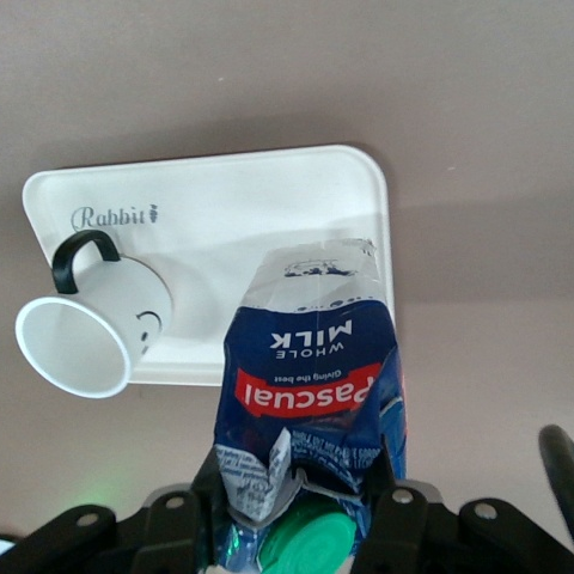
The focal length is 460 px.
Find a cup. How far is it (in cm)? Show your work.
Position in the image: (84, 335)
Endpoints: (47, 379), (132, 259)
Span in the image = sqrt((132 - 47)^2 + (379 - 259)^2) = 147 px
Real span: about 11.9 cm
Distance = focal length * real span / span in the image = 460 * 11.9 / 147 = 37.2 cm
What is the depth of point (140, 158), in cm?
36.2
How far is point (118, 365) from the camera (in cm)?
37.8
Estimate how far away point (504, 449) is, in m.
0.449
